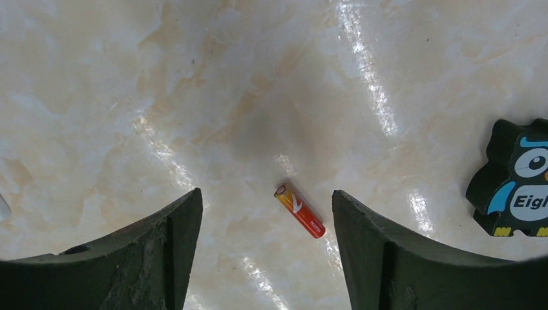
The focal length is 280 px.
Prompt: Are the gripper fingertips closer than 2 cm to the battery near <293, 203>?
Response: nope

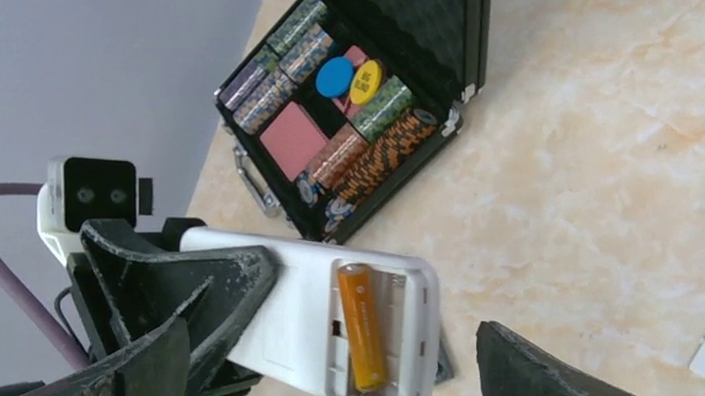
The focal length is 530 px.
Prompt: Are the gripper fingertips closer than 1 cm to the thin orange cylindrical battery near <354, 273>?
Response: nope

